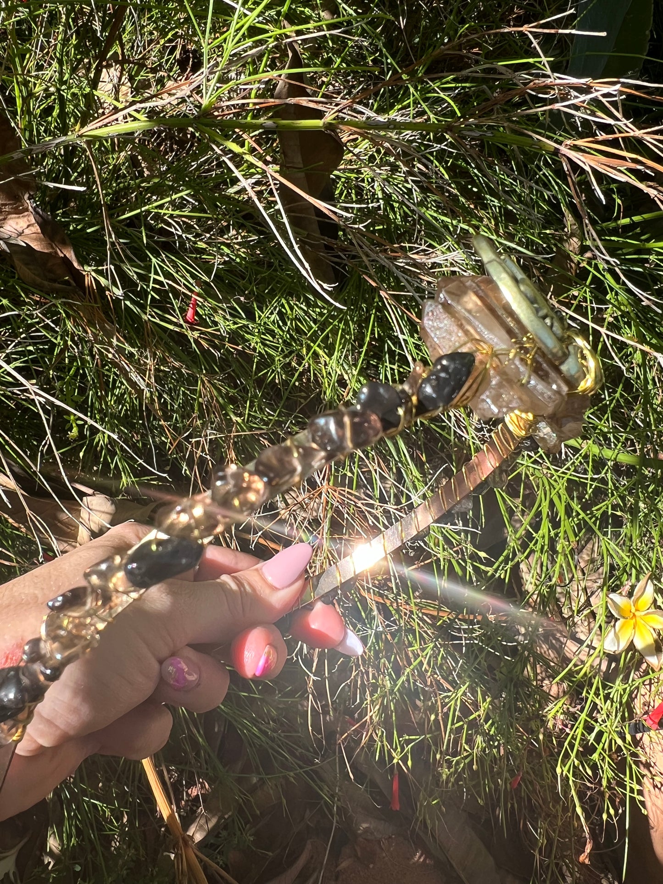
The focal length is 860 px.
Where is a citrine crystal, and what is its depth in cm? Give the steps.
Pixel: (503, 360)
Endpoints: (437, 289), (574, 436)
Size in the image = sqrt((574 - 437)^2 + (436 - 289)^2) = 201 px
True size: about 7.3 cm
Depth = focal length * true size / size in the image = 860 * 7.3 / 201 = 31.2 cm
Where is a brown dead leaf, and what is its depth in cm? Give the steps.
Pixel: (307, 171)
Endpoints: (291, 42), (325, 285)
Size in the image = sqrt((325 - 291)^2 + (285 - 42)^2) = 245 px
True size: about 13.1 cm
Depth = focal length * true size / size in the image = 860 * 13.1 / 245 = 46.0 cm
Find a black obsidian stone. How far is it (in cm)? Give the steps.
Pixel: (161, 560)
Endpoints: (125, 573), (203, 546)
Size in the image = sqrt((203 - 125)^2 + (573 - 546)^2) = 83 px
True size: about 2.7 cm
Depth = focal length * true size / size in the image = 860 * 2.7 / 83 = 28.0 cm
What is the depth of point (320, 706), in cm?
61.0
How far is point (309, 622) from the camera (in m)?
0.401
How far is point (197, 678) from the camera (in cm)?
36.5
